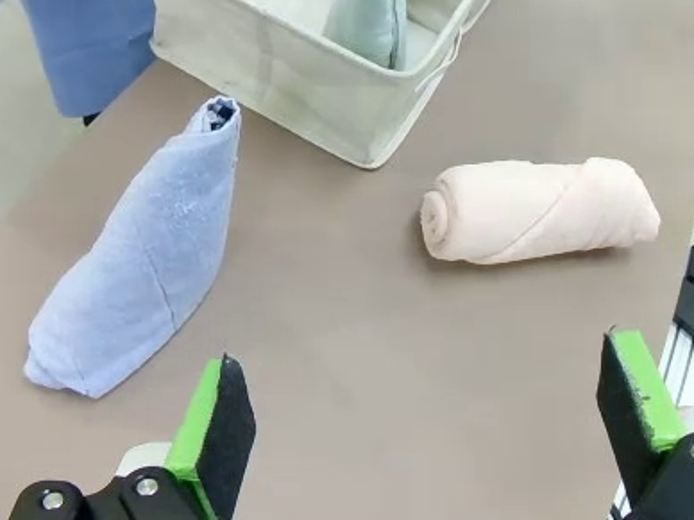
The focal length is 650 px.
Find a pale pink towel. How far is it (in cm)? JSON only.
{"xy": [494, 211], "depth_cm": 54.1}
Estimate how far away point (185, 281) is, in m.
0.468
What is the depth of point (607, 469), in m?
0.514
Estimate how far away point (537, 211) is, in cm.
55.5
